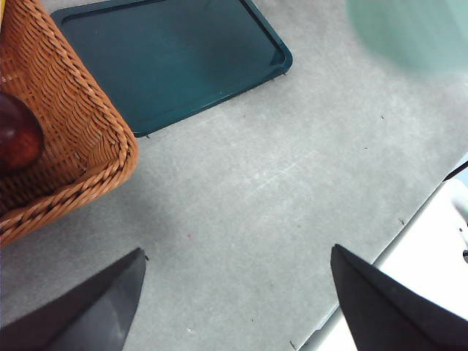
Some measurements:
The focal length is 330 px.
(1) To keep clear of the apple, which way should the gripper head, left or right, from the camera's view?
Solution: Right
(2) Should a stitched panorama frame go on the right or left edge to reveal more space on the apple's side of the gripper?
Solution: Left
